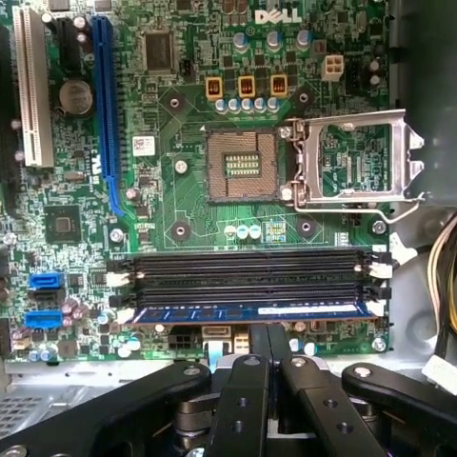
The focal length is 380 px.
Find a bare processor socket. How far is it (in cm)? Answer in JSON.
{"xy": [239, 165], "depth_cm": 22.1}
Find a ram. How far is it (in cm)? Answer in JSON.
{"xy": [253, 310], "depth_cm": 21.3}
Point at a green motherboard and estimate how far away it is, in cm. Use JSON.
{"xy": [173, 200], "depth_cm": 22.4}
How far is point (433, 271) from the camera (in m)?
0.225
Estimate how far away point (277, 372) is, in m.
0.120
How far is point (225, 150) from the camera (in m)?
0.220
